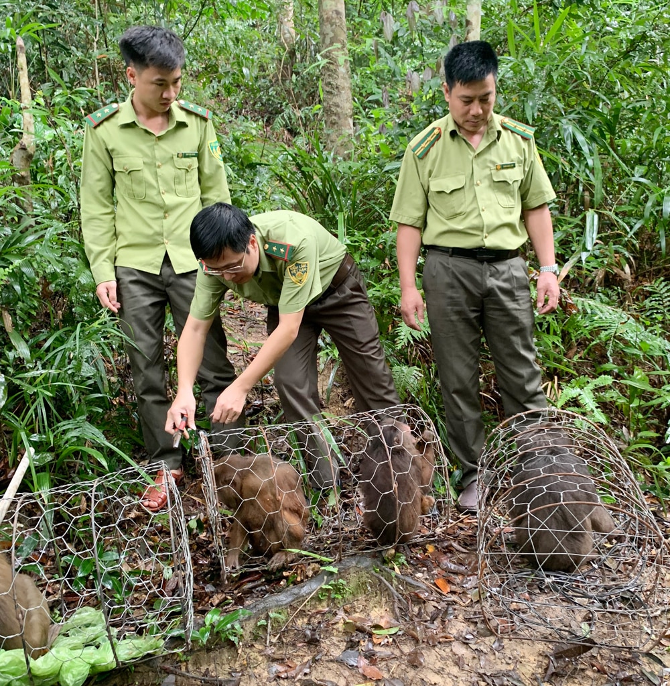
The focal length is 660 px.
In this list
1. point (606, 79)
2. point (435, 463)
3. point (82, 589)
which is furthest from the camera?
point (606, 79)

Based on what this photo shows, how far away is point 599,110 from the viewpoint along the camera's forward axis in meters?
5.26

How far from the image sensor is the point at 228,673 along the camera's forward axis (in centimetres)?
298

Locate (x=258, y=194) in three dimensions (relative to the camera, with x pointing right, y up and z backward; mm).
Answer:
(-643, 1241, -5562)

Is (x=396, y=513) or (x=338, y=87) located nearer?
(x=396, y=513)

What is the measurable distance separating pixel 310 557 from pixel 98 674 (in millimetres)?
1153

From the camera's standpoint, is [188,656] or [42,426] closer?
[188,656]

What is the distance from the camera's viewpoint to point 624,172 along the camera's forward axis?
5.43 m

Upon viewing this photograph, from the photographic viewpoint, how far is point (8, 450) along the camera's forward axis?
390cm

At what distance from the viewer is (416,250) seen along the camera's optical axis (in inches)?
156

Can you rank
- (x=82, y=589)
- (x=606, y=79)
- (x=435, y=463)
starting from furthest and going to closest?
(x=606, y=79), (x=435, y=463), (x=82, y=589)

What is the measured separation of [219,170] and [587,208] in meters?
3.01

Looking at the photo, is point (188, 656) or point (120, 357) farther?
point (120, 357)

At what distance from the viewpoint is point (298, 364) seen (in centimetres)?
377

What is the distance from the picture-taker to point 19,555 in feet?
11.2

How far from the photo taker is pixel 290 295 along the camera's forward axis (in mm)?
3381

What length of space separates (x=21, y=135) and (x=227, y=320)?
2.08 metres

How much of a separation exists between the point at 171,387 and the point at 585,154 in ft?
11.6

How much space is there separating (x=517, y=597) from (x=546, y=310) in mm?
1613

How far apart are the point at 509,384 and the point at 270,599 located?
1.82m

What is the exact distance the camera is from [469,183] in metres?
3.77

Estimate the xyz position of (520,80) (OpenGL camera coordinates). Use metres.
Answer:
(1.45, 2.05, -5.19)

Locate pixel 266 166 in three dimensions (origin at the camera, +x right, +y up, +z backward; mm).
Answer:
(-582, 1508, -5680)
